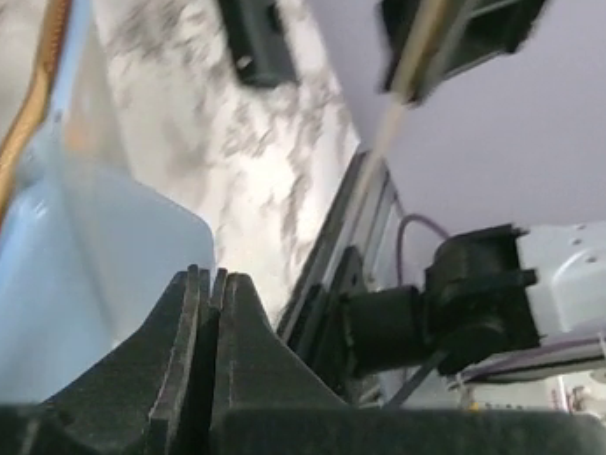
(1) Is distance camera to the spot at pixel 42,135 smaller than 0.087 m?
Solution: Nope
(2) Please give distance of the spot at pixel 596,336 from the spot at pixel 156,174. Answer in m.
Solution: About 0.644 m.
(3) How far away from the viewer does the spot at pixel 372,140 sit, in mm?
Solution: Maybe 792 mm.
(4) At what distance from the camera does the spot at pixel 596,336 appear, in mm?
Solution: The camera is 822 mm from the spot at pixel 596,336.
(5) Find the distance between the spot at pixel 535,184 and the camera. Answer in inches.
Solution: The camera is 30.8 in from the spot at pixel 535,184.
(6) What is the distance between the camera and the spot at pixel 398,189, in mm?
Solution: Estimated at 823 mm.
